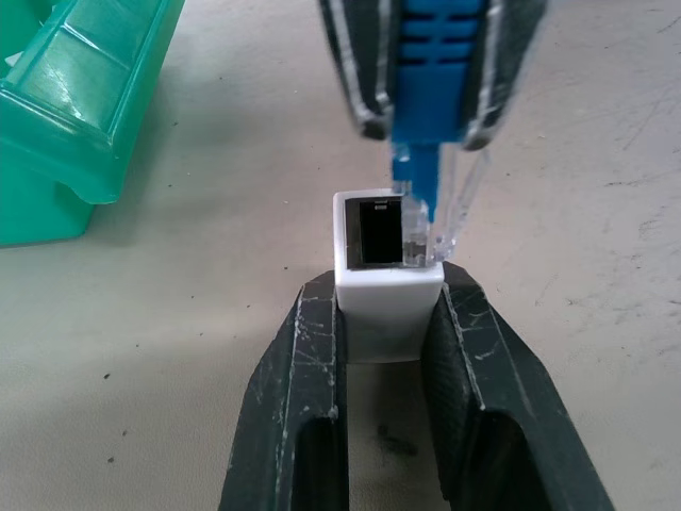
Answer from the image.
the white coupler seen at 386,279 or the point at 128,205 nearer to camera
white coupler seen at 386,279
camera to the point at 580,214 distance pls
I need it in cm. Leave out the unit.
11.5
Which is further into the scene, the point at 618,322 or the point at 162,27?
point at 162,27
